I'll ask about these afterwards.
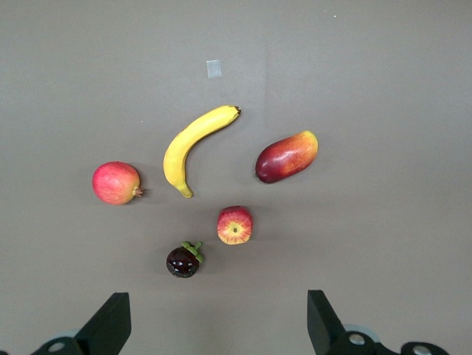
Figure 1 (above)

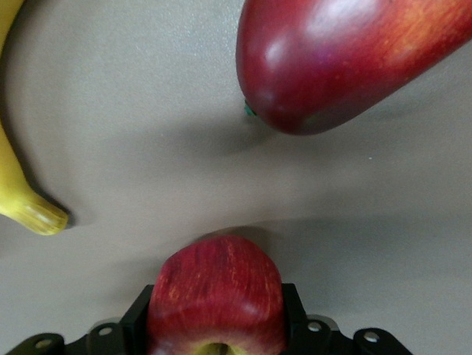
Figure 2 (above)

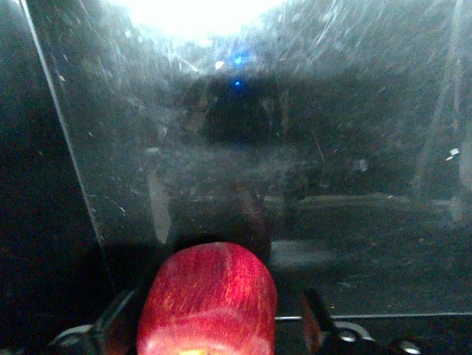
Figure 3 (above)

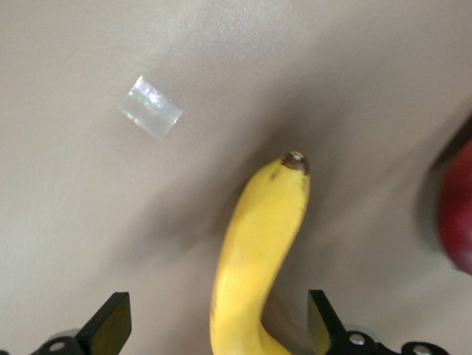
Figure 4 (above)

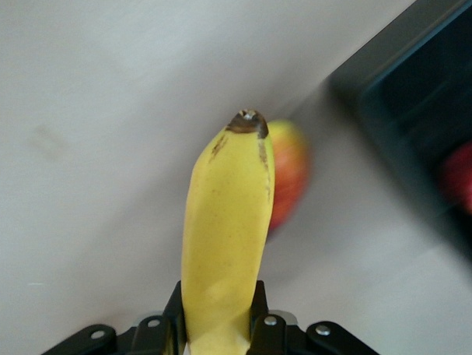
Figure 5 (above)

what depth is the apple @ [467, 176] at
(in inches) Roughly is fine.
11 in
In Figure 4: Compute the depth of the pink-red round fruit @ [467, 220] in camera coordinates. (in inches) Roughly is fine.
6 in
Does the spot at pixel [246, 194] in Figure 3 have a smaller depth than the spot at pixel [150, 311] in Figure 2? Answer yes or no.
no
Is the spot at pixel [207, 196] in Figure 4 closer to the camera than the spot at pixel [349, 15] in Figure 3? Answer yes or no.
no
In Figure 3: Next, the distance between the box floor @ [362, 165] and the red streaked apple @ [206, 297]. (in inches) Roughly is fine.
4 in
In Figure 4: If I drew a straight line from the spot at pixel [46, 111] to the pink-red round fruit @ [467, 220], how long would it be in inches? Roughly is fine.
9 in
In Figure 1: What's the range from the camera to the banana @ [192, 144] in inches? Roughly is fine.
21 in
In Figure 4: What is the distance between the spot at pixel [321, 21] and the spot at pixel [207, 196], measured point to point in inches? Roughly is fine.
5 in
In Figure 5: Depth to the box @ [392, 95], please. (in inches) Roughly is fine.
12 in
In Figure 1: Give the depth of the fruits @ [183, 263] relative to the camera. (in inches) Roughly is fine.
21 in
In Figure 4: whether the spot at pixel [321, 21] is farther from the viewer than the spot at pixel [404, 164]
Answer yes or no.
no
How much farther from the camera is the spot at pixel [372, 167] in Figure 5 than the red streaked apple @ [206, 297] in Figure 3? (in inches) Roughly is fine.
8 in
